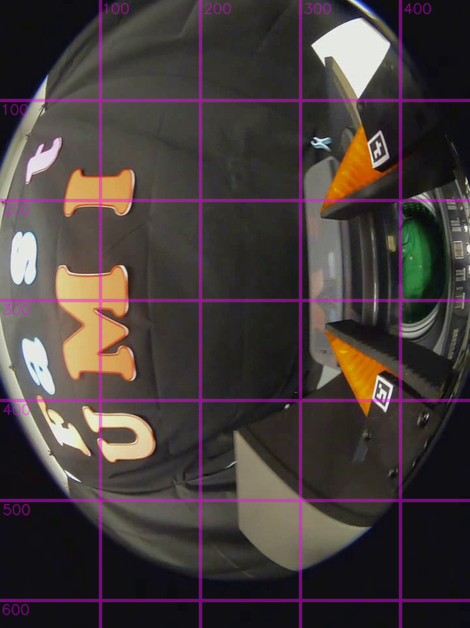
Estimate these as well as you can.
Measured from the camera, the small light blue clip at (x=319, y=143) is 0.798 meters away.
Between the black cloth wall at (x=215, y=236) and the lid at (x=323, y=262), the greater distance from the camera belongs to the black cloth wall.
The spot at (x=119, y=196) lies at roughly 0.497 meters from the camera.
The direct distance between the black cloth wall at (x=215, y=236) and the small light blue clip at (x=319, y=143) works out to 0.892 meters.
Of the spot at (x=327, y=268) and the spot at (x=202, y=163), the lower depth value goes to the spot at (x=327, y=268).
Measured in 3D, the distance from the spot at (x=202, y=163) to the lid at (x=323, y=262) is 0.603 meters.
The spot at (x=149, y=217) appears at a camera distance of 0.562 meters.
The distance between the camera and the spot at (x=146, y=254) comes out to 0.583 meters.
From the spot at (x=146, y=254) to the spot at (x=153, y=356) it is 0.329 meters.
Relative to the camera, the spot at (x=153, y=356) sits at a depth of 0.660 meters.
